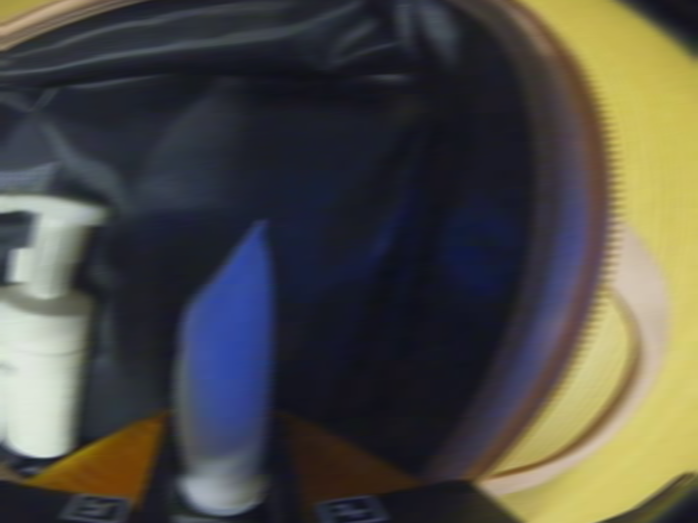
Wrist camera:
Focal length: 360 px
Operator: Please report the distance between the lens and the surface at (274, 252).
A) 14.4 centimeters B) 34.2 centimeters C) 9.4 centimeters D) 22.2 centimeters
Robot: A
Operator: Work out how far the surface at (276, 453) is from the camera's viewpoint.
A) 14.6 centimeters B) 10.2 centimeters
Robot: B
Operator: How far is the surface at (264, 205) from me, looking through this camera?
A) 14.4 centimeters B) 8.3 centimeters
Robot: A
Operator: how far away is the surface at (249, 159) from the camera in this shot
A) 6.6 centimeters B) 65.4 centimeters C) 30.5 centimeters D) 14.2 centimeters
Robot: D
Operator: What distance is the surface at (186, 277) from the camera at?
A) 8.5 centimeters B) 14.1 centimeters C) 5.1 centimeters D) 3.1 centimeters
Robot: B
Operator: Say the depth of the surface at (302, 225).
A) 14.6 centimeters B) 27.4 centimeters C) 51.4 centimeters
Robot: A
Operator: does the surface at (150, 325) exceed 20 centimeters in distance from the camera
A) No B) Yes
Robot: A
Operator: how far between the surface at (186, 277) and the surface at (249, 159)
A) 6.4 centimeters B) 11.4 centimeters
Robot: A
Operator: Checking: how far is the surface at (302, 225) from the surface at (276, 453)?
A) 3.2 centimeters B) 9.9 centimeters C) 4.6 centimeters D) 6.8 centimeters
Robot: B
